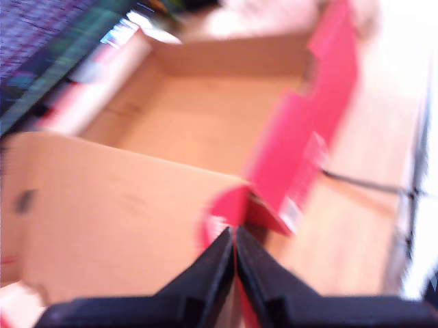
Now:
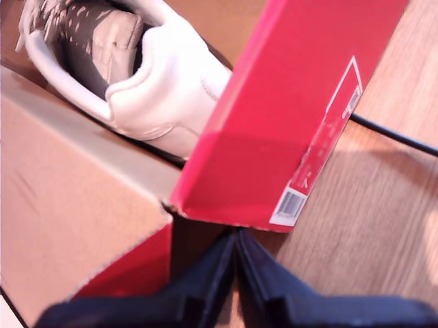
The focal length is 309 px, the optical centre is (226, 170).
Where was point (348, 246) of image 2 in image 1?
[322, 240]
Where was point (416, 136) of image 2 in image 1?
[353, 178]
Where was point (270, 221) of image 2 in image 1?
[278, 212]
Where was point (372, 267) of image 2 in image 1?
[337, 249]
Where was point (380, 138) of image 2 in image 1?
[334, 181]
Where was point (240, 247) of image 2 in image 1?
on the gripper
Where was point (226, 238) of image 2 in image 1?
on the gripper
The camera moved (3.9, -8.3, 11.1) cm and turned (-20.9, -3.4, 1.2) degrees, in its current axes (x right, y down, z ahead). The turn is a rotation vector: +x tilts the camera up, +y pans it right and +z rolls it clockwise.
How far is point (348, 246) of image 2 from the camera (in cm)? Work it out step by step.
Same point in image 1: (322, 240)
Lens distortion: small
Without the rotation = (322, 240) rotated by (20.9, 3.4, -1.2) degrees = (341, 124)
Shift in y = 124 - 246 = -122 px
Pixels from centre = 124 - 170 = -46 px
Depth = (focal length · move down - pixels from centre · move ahead) / shift = (309 · (-8.3) - (-46) · 11.1) / (-122) = (-2564.7 - (-510.6)) / (-122) = -2054.1 / (-122) = 16.8 cm
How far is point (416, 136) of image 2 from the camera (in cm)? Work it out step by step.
Same point in image 1: (353, 178)
Lens distortion: small
Without the rotation = (353, 178) rotated by (20.9, 3.4, -1.2) degrees = (383, 56)
Shift in y = 56 - 136 = -80 px
Pixels from centre = 56 - 170 = -114 px
Depth = (focal length · move down - pixels from centre · move ahead) / shift = (309 · (-8.3) - (-114) · 11.1) / (-80) = (-2564.7 - (-1265.4)) / (-80) = -1299.3 / (-80) = 16.2 cm
